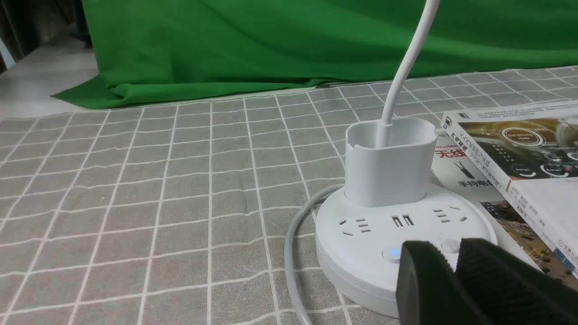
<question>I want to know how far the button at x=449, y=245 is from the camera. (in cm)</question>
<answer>Approximately 29.0 cm.</answer>
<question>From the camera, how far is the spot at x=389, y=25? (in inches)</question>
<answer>24.3 in, roughly.</answer>
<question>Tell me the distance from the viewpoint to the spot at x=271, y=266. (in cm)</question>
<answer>It's about 32.2 cm away.</answer>
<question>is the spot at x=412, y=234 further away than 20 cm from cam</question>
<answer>yes</answer>
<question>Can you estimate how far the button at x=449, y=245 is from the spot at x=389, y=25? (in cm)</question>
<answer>Just about 42.6 cm.</answer>
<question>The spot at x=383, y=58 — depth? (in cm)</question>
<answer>It's 63.6 cm away.</answer>
